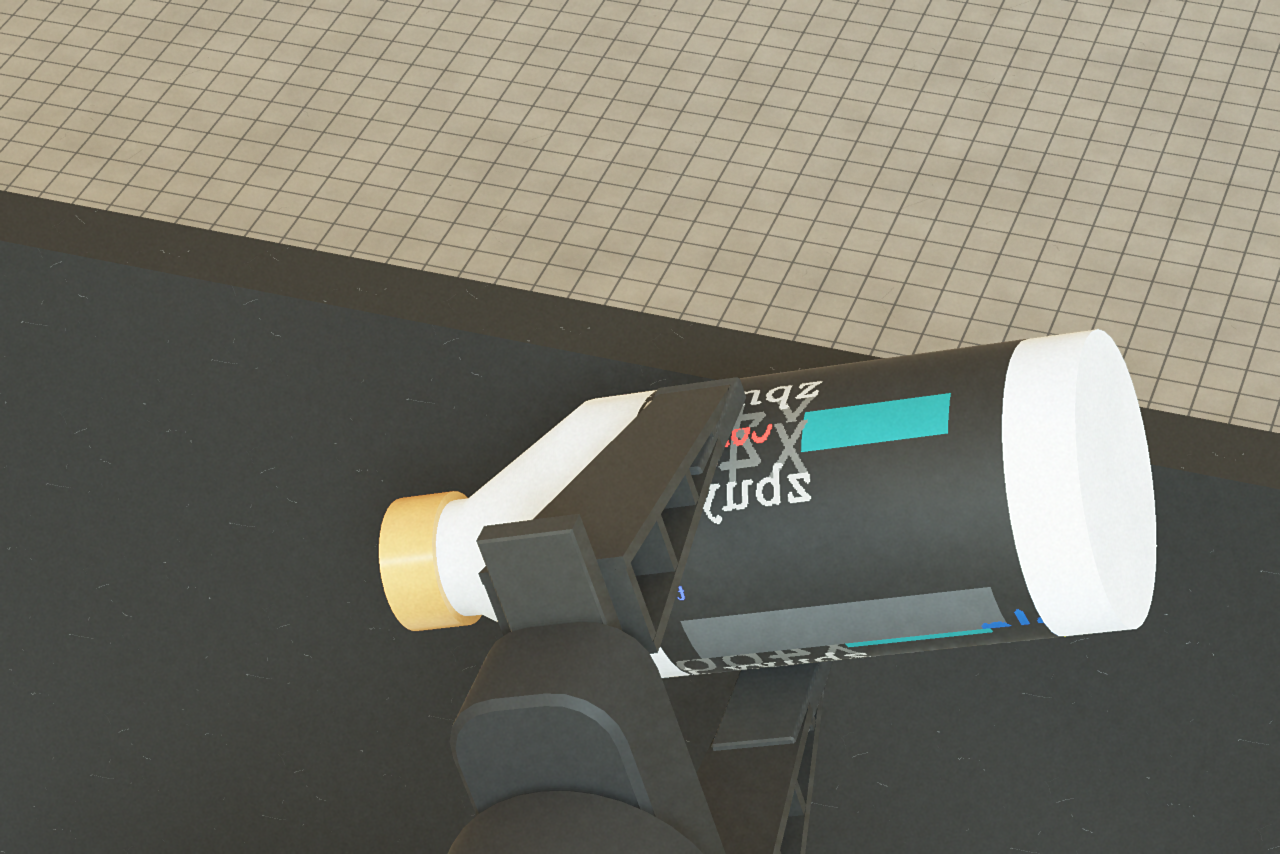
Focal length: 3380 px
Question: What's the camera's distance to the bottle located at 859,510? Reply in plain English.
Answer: The depth is 687 mm.

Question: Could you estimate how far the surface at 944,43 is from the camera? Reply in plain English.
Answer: Roughly 2935 mm.

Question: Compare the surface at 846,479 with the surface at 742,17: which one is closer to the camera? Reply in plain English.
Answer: The surface at 846,479 is closest.

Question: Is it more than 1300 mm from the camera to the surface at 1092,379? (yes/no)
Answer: No

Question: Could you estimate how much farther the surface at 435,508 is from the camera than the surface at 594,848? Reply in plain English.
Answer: Estimated 149 mm.

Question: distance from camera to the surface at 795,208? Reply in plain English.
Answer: Close to 2737 mm.

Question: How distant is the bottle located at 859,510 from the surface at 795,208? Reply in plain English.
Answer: ~2061 mm

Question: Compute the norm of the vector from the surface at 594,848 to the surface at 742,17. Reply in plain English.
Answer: I get 2418 mm.

